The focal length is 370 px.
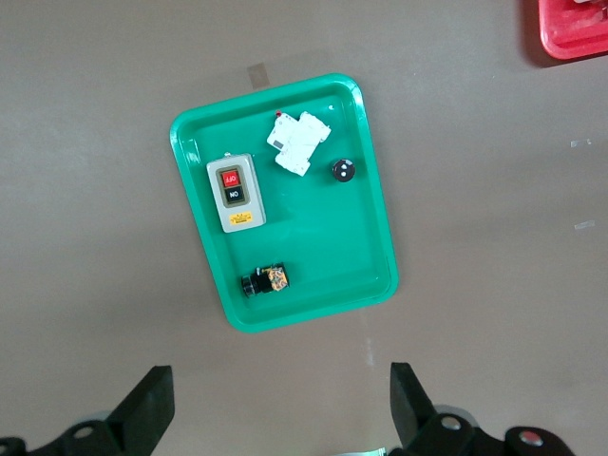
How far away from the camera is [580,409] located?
2.098 feet

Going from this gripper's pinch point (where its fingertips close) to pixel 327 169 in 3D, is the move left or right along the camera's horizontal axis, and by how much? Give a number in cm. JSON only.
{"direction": "right", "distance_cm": 4.0}

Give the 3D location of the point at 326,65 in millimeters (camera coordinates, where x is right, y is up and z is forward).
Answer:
(26, 228, 501)

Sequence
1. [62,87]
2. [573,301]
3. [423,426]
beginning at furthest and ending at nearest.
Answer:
[573,301], [62,87], [423,426]

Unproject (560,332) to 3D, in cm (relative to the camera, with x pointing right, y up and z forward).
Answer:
(41.9, -16.5, 60.4)

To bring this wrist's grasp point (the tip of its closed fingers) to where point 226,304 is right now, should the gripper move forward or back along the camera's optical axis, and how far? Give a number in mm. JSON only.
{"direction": "forward", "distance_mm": 381}

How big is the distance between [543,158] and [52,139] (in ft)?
2.32

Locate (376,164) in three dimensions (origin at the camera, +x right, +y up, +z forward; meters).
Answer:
(0.097, 0.093, 0.511)

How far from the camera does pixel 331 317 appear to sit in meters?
0.59

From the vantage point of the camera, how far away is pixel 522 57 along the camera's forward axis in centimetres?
50.5

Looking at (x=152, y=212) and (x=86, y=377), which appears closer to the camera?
(x=152, y=212)

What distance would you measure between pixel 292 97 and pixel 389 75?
14.0 centimetres

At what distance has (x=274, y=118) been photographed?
0.51 m

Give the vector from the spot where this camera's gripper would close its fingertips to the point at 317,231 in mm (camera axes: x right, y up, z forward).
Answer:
(26, 63, 389)

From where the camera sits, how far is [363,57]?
1.640ft

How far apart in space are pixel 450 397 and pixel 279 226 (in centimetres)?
41.7

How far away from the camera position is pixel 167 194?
21.08 inches

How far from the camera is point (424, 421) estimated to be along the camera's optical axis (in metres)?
0.11

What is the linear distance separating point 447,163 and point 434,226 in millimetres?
94

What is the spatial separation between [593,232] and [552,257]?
0.234 ft

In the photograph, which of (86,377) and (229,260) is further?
(86,377)

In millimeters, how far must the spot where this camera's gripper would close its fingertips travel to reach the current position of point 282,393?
500

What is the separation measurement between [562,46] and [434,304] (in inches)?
15.89

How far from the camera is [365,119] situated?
49.1 cm

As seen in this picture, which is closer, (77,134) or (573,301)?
(77,134)

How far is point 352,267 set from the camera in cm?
56.6

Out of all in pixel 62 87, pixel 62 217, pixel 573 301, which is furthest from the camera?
pixel 573 301
